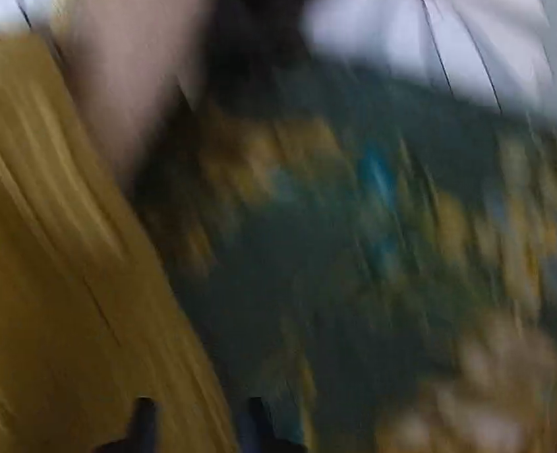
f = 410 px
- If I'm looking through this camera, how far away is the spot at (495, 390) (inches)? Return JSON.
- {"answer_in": 7}
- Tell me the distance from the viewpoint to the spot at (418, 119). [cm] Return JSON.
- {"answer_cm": 22}
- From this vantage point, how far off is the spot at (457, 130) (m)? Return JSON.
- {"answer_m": 0.21}
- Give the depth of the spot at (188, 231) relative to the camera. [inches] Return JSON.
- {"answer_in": 8}
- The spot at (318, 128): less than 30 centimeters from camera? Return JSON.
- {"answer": true}
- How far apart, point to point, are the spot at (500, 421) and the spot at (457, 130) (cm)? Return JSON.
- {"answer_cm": 15}
